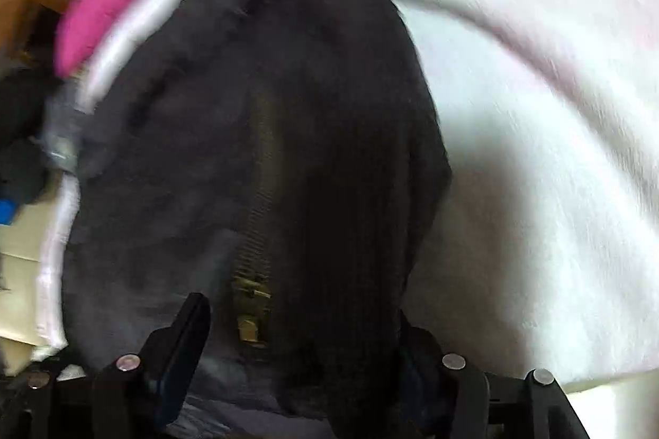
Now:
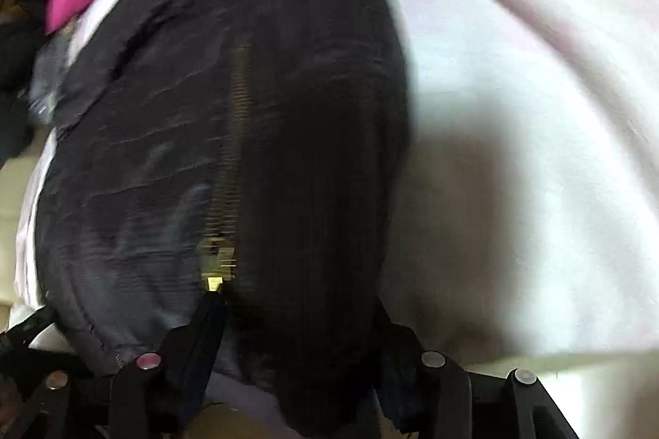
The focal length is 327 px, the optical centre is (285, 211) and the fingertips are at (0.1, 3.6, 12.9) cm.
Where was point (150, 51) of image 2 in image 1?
[166, 102]
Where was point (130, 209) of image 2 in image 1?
[158, 256]
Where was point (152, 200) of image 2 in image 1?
[180, 247]
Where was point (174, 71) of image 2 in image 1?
[194, 120]
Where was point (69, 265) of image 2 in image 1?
[98, 312]
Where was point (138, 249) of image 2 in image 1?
[168, 295]
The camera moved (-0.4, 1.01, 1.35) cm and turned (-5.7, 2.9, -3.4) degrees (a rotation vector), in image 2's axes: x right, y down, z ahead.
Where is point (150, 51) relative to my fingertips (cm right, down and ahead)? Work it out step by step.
Same point in image 1: (166, 102)
Lens distortion: too large to triangulate
Depth ≈ 25.4 cm
Right of the camera ≈ -12.3 cm
Down from the camera ≈ -14.6 cm
Offset = (right, down, depth) − fingertips = (-12.3, -14.6, 25.4) − (0.1, 3.6, 12.9) = (-12.4, -18.2, 12.5) cm
Between the fingers? no
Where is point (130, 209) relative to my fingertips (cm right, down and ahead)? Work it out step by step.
Same point in image 1: (158, 256)
Lens distortion: too large to triangulate
Depth ≈ 16.9 cm
Right of the camera ≈ -8.7 cm
Down from the camera ≈ -0.1 cm
Offset = (right, down, depth) − fingertips = (-8.7, -0.1, 16.9) − (0.1, 3.6, 12.9) = (-8.8, -3.7, 4.0) cm
Between the fingers? no
